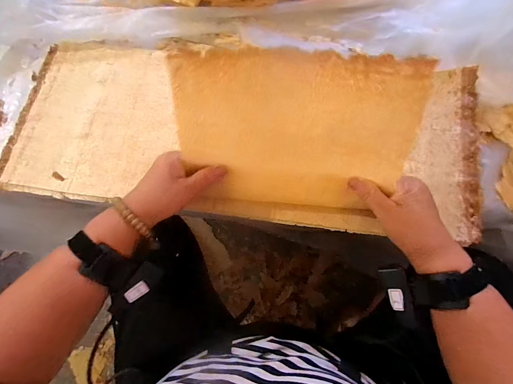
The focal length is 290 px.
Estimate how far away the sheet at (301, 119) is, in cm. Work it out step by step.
Opposite edges: (172, 98), (423, 114)
Real size: about 29.3 cm
Apparent size = sqrt((423 - 172)^2 + (114 - 98)^2) = 252 px
Depth = focal length * real size / apparent size = 290 * 29.3 / 252 = 33.7 cm
